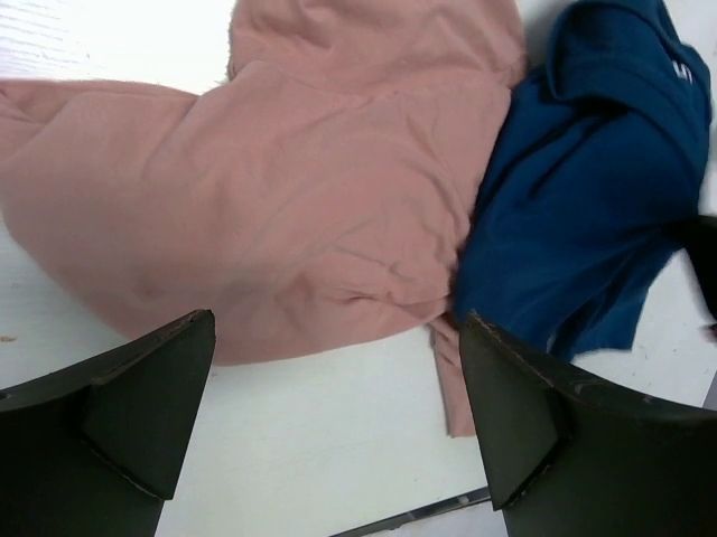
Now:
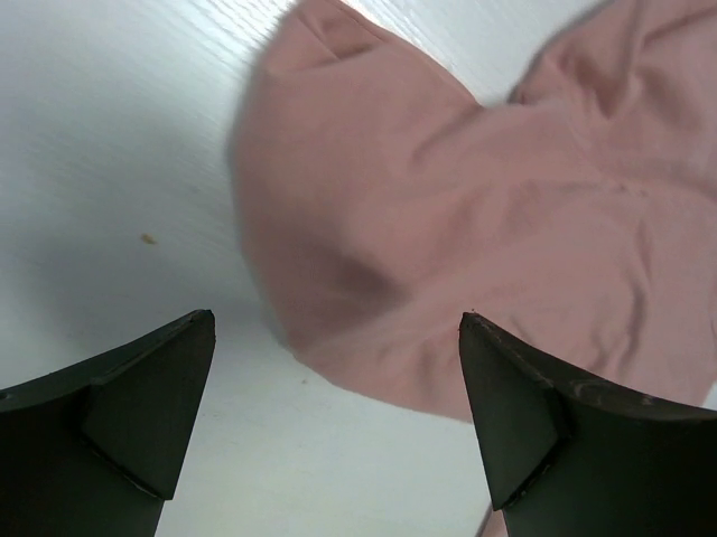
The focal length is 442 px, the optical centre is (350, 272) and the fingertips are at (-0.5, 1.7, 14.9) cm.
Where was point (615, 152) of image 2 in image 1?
[348, 73]
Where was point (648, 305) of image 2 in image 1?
[443, 183]
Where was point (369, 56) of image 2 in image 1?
[68, 109]
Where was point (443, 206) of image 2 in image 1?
[203, 197]
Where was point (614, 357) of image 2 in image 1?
[447, 234]
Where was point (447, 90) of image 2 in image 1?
[157, 103]
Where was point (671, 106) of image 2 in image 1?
[368, 15]
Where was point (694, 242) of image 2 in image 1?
[468, 107]
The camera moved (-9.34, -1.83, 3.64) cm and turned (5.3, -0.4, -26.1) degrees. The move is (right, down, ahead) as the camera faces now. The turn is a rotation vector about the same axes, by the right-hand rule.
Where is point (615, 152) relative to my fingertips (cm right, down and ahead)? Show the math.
Match in image 1: (348, 73)
Lens distortion: small
Without the rotation = (348, 73) rotated by (-5.3, 0.4, 26.1) degrees = (427, 138)
Parallax in x = 427 - 615 = -188 px
Pixels from centre = 427 - 350 = 77 px
Depth = (focal length * move right - pixels from centre * move ahead) / parallax = (442 * (-9.34) - 77 * 3.64) / (-188) = (-4128.28 - 280.28) / (-188) = -4408.56 / (-188) = 23.4 cm
Right of the camera ≈ 14.2 cm
Down from the camera ≈ -6.5 cm
From the fingertips = (right, down, depth) - fingertips = (14.2, -6.5, 23.4) - (-0.5, 1.7, 14.9) = (14.7, -8.2, 8.5) cm
Between the fingers? no
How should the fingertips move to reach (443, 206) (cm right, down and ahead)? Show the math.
Match in image 1: (203, 197)
Lens distortion: small
Without the rotation = (203, 197) rotated by (-5.3, 0.4, 26.1) degrees = (247, 182)
Parallax in x = 247 - 443 = -196 px
Pixels from centre = 247 - 350 = -103 px
Depth = (focal length * move right - pixels from centre * move ahead) / parallax = (442 * (-9.34) - (-103) * 3.64) / (-196) = (-4128.28 - (-374.92)) / (-196) = -3753.36 / (-196) = 19.1 cm
Right of the camera = (x - centre x) * depth / focal length = (443 - 350) * 19.1 / 442 = 4.0 cm
Down from the camera = (y - centre y) * depth / focal length = (206 - 272) * 19.1 / 442 = -2.9 cm
From the fingertips = (right, down, depth) - fingertips = (4.0, -2.9, 19.1) - (-0.5, 1.7, 14.9) = (4.5, -4.6, 4.2) cm
Between the fingers? no
